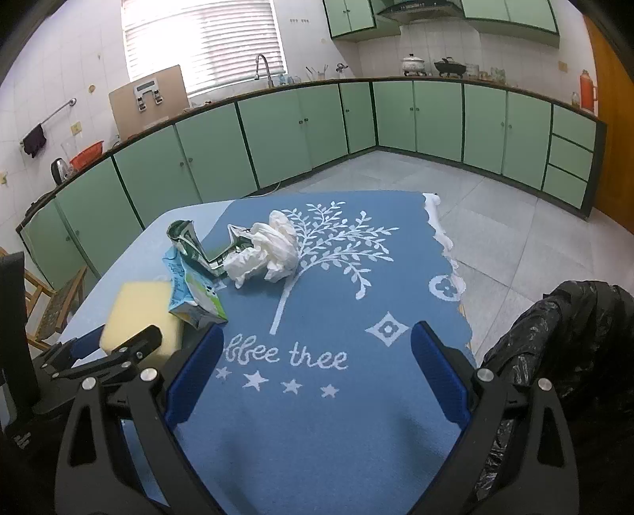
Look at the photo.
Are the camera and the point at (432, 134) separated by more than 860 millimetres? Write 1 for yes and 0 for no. 1
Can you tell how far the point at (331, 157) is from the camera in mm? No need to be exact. around 1959 millimetres
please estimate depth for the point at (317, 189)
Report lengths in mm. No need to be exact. around 1670 millimetres
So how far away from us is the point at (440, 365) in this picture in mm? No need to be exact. around 79 millimetres
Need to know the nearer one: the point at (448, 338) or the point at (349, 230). the point at (448, 338)
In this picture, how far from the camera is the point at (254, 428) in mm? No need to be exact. around 132 millimetres
